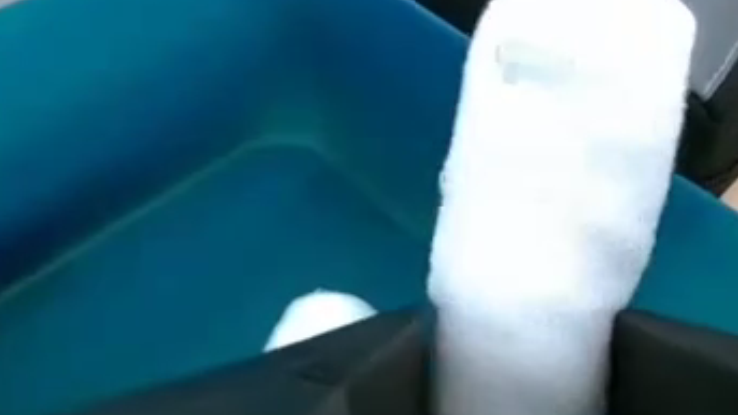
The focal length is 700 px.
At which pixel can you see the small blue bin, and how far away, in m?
[41,108], 0.177 m

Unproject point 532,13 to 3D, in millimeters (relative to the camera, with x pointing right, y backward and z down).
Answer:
(22, -92, -26)

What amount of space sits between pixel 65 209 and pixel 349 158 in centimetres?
7.7

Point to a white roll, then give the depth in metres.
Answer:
(545, 196), 0.091 metres

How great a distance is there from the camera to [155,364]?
177 mm

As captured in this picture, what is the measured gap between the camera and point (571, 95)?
9.1 centimetres

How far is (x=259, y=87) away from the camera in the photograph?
0.670 ft

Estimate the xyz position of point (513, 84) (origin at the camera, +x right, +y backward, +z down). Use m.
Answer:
(0.020, -0.093, -0.017)

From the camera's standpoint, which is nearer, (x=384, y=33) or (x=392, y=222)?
(x=384, y=33)

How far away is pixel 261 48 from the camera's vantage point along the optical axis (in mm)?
197

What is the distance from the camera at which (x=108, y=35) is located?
17.8 centimetres

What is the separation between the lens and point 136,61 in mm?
185

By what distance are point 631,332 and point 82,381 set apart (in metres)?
0.137

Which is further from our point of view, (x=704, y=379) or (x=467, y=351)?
(x=467, y=351)

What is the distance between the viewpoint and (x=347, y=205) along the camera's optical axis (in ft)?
0.669

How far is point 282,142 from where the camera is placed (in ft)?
0.708

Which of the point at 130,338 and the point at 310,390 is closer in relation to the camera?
the point at 310,390
